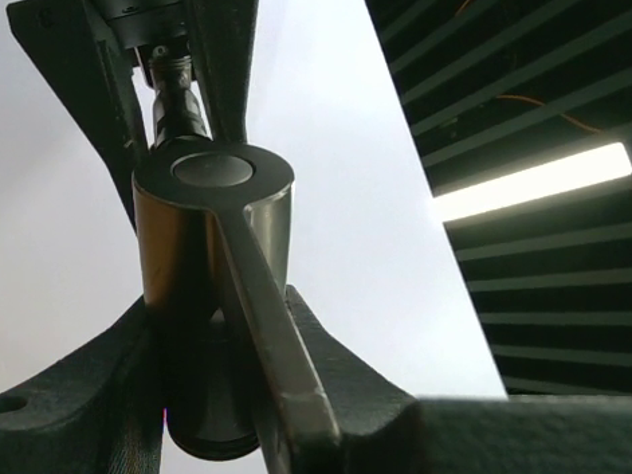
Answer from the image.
greater camera distance (the spot at pixel (x=116, y=386), the spot at pixel (x=136, y=337)): The spot at pixel (x=136, y=337)
greater camera distance (the spot at pixel (x=487, y=148), the spot at pixel (x=19, y=241)): The spot at pixel (x=487, y=148)
greater camera distance (the spot at pixel (x=356, y=175), the spot at pixel (x=153, y=156)): The spot at pixel (x=356, y=175)
range to the spot at pixel (x=511, y=11): 81.8in
